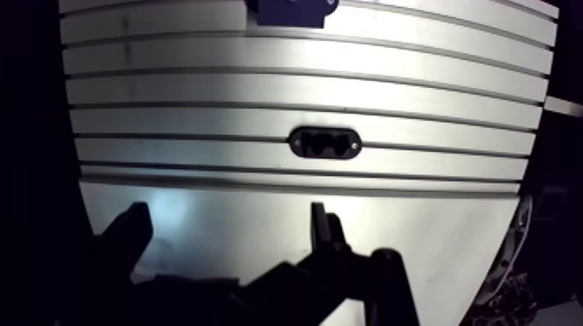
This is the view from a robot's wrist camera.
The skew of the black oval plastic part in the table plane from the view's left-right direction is 0 degrees.
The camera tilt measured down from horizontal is 67 degrees.
